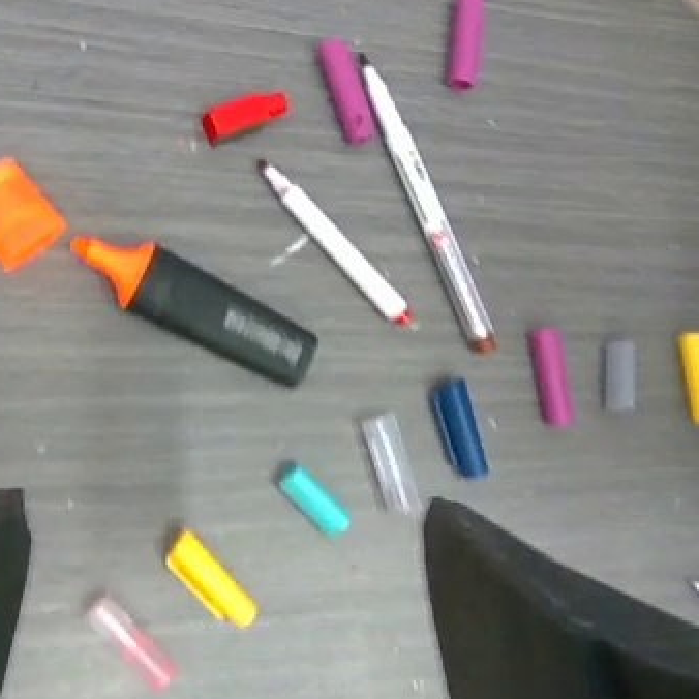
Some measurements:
- Across, is the orange-and-black marker seen at 160,286 bigger than 0.046 metres? Reply YES or NO.
- NO
- Can you tell how far the red cap seen at 247,114 is from the camera? Round it.
- 0.31 metres
- The orange cap seen at 3,207 or the slim pen seen at 427,207, which one's closer?
- the orange cap
- Please tell me how long the orange-and-black marker seen at 160,286 is. Round it.
- 0.10 metres
- Work out how far the orange-and-black marker seen at 160,286 is from the camera's viewpoint. Round it.
- 0.29 metres
